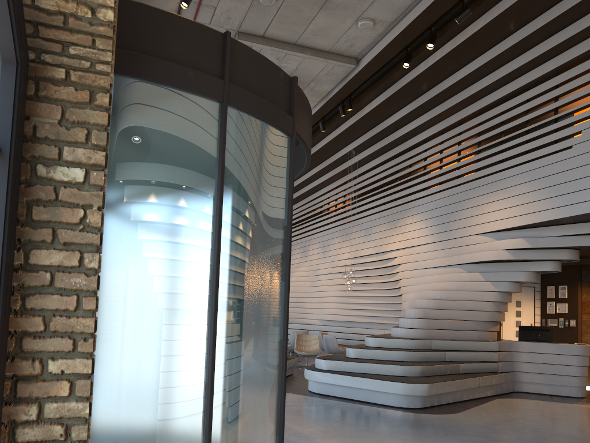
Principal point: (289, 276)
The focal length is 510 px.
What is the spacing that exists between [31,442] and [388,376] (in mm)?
6294

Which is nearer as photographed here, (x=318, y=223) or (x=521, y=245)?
(x=521, y=245)

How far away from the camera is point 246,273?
2826 millimetres

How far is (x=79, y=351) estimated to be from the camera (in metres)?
2.04

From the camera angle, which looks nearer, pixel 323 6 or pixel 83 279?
pixel 83 279

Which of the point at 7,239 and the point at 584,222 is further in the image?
the point at 584,222

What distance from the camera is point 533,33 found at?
7626mm

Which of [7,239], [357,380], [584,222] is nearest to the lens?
[7,239]

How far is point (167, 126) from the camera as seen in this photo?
2531 mm

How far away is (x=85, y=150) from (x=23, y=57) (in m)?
0.39

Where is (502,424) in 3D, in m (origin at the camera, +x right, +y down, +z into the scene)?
(2.64, 1.83, 6.27)

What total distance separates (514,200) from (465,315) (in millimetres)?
2160

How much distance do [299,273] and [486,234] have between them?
906 cm

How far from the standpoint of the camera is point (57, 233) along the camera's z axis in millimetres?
2034

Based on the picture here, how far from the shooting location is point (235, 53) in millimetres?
2807

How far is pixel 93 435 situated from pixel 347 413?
470 cm

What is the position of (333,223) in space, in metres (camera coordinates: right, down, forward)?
(1.38, -1.63, 15.67)

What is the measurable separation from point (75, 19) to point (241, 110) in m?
1.03

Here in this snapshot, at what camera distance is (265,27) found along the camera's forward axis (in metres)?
8.73

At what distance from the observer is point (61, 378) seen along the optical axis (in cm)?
203

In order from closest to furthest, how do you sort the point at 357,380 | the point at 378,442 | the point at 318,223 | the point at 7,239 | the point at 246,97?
1. the point at 7,239
2. the point at 246,97
3. the point at 378,442
4. the point at 357,380
5. the point at 318,223

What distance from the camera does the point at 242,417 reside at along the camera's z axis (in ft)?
9.12

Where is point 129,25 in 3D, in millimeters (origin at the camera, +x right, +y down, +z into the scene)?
(-776, -1224, 2476)
